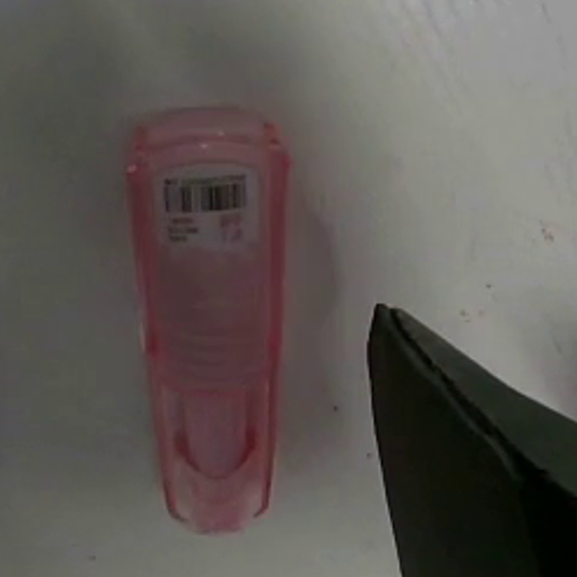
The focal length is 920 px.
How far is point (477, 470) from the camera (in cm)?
9.5
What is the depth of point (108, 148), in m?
0.157
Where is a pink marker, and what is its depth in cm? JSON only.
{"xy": [204, 174], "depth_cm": 14.6}
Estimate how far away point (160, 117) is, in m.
0.154
